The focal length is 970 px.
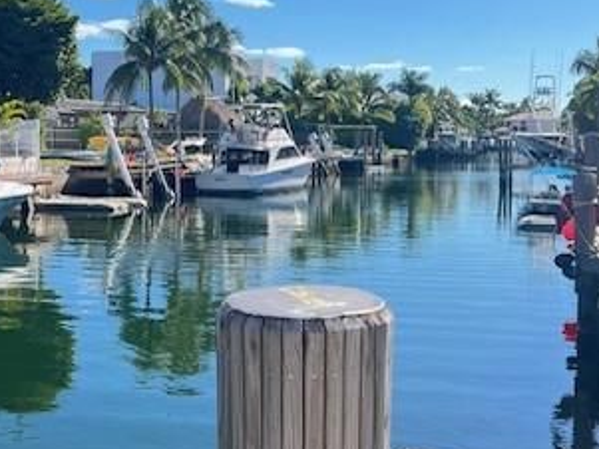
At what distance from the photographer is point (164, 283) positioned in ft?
69.8

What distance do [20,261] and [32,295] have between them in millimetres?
5086

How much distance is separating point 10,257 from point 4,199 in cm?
307

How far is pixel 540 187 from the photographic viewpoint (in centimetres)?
5519

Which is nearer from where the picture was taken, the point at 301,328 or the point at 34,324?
the point at 301,328

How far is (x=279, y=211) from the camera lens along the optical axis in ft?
130

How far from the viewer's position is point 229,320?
297 centimetres

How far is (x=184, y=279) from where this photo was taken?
866 inches

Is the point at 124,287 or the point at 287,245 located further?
the point at 287,245

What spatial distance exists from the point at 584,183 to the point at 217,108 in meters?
49.4

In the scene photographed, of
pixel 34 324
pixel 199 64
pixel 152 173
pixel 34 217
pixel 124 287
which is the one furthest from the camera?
pixel 199 64

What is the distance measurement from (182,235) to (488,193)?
80.4ft

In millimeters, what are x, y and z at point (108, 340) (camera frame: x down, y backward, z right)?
(1829, -15495, -3022)

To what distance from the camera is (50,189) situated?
37.5m

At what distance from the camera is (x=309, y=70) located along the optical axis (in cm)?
7633

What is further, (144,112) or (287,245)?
(144,112)

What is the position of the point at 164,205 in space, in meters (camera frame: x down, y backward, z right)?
(-0.79, -40.11, -5.59)

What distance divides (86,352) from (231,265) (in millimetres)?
9941

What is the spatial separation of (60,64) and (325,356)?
49.8 metres

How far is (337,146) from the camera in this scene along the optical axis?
257 feet

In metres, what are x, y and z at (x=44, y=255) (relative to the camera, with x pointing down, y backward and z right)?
(0.80, -25.39, -6.66)

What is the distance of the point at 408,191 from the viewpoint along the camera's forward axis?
5091 centimetres

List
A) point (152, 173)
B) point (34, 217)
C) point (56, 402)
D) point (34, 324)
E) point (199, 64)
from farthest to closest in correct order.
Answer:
1. point (199, 64)
2. point (152, 173)
3. point (34, 217)
4. point (34, 324)
5. point (56, 402)
